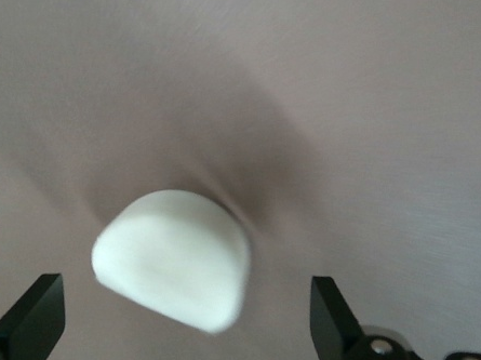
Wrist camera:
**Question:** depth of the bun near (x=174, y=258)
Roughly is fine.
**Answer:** 6 inches

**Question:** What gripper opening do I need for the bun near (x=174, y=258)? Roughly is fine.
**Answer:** 2 inches

